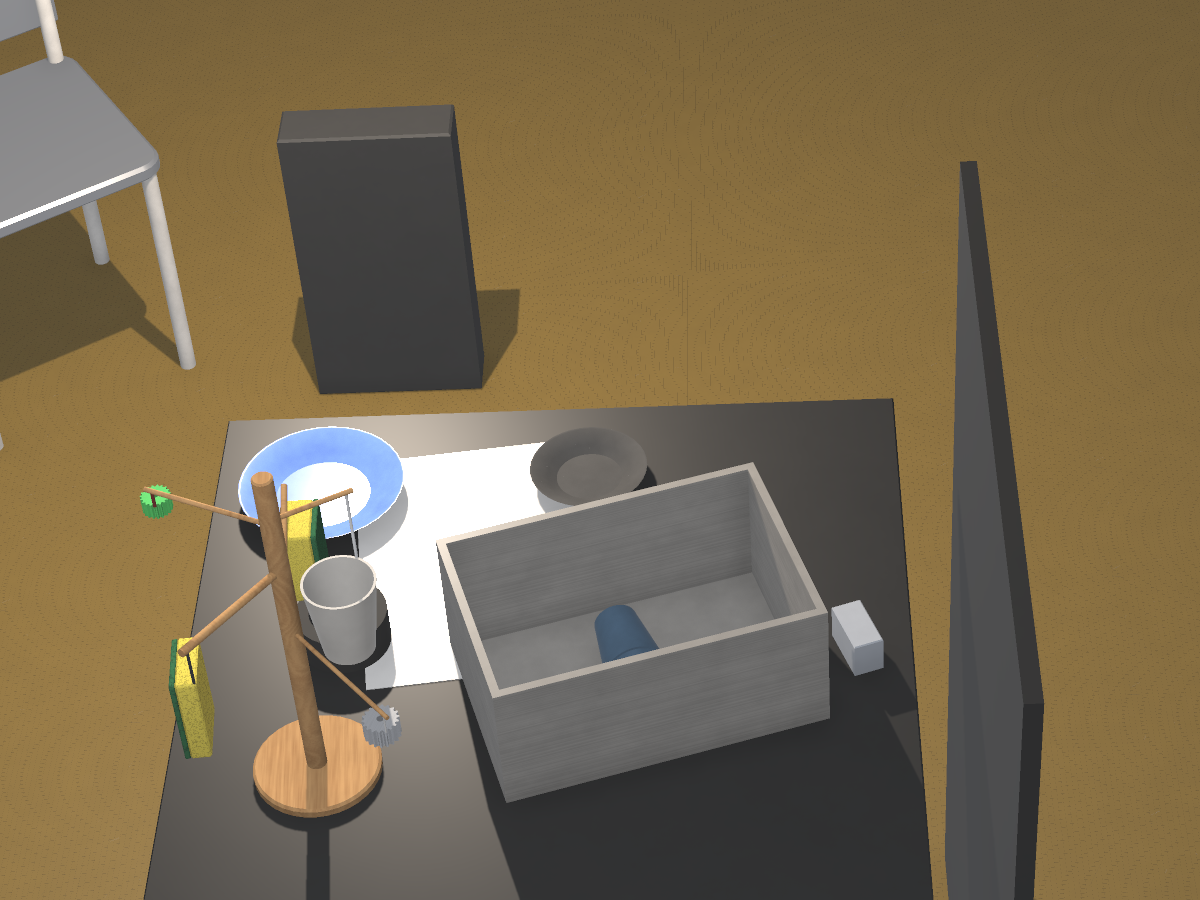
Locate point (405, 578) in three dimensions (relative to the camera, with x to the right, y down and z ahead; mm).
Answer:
(-235, 155, 3483)

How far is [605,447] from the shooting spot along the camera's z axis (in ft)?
11.881

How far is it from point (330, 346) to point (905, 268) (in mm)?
1075

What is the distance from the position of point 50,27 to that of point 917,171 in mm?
1651

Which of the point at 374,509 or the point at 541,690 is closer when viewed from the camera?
the point at 541,690

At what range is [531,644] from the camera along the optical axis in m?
3.383

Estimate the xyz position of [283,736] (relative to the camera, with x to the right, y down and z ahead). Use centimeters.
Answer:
(-36.0, 32.6, 328.6)

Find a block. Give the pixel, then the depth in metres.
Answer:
(857, 637), 3.296 metres

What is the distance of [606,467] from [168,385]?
1.796m

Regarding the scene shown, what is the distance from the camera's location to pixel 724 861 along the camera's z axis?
10.256 ft

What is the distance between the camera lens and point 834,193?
18.055 feet

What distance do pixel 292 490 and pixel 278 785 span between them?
0.498m

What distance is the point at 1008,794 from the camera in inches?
118.49

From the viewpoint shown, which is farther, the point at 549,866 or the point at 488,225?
the point at 488,225

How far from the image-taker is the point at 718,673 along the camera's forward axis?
3169 mm

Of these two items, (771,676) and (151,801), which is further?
(151,801)

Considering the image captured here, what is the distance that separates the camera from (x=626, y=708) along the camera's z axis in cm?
316.3

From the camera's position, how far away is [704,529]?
3.379 metres
